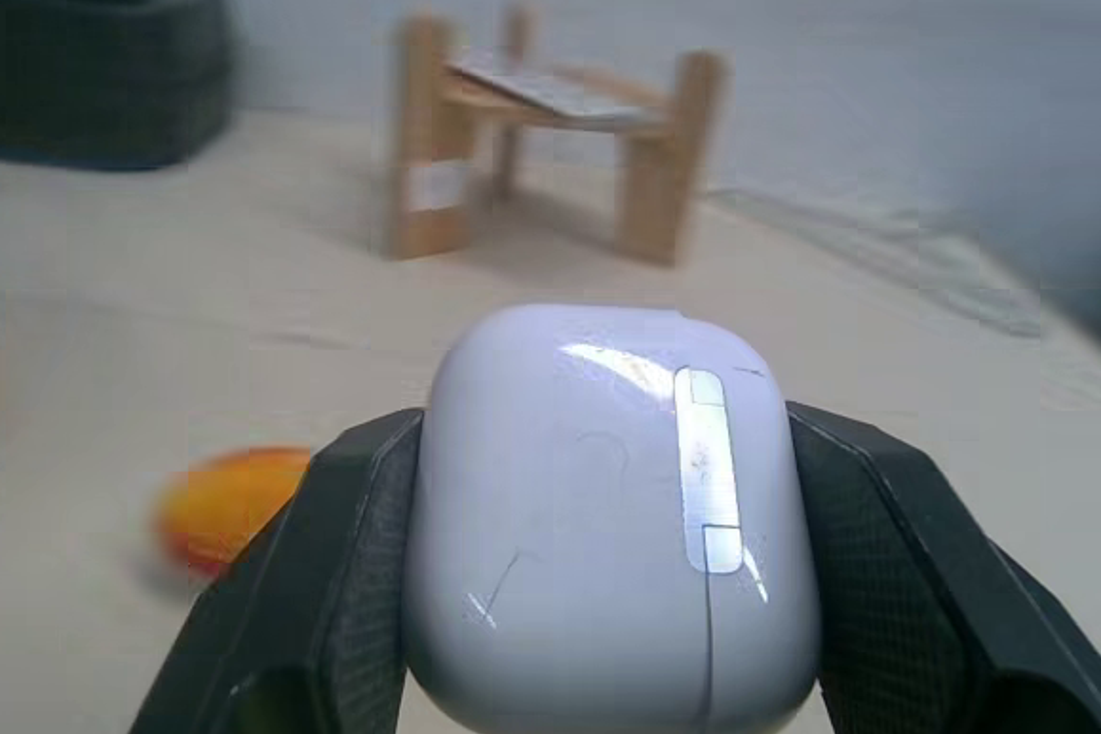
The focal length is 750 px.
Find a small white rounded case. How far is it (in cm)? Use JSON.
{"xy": [611, 579], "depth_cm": 7.6}
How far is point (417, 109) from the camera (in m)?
0.422
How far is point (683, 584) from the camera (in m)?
0.076
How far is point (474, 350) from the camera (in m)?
0.095
